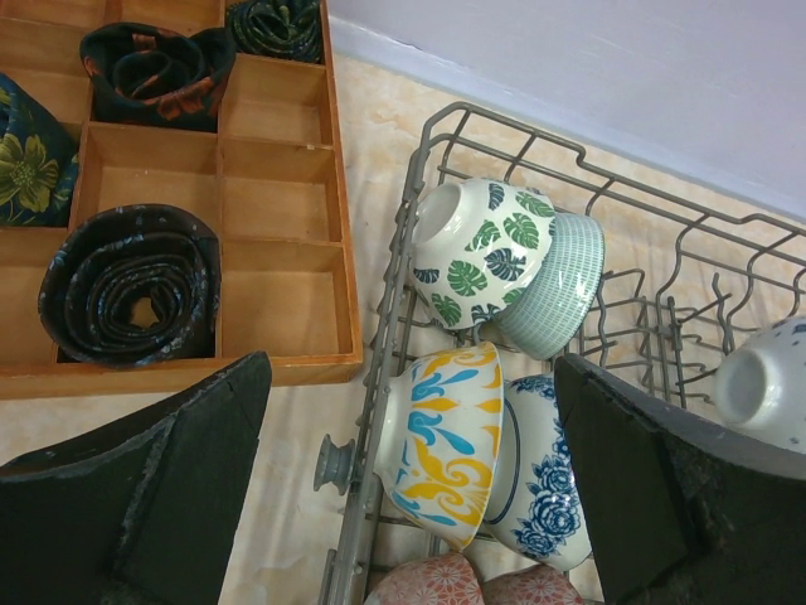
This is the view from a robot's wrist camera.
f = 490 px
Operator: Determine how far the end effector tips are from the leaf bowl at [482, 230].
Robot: Approximately 175 mm.
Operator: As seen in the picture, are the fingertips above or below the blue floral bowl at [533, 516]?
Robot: Above.
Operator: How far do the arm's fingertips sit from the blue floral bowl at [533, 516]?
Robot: Approximately 155 mm.
